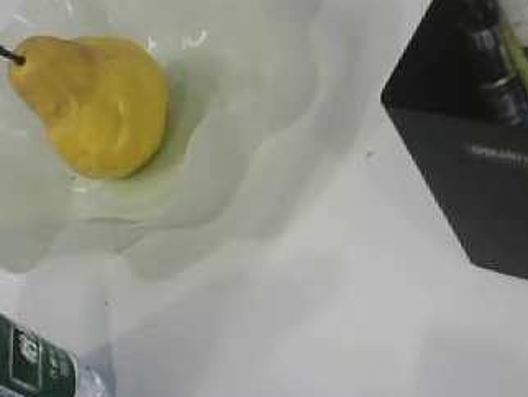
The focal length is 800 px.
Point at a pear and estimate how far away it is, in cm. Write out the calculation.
Pixel: (99, 102)
Opposite edges: (87, 36), (87, 177)
Size in pixels = 177 − 36 = 141 px
Real size ≈ 7.1 cm
Distance from the camera = focal length × real size ÷ size in pixels = 800 × 7.1 ÷ 141 = 40.3 cm
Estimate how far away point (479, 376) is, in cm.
30.1
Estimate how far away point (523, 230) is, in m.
0.270
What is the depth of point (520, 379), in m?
0.293
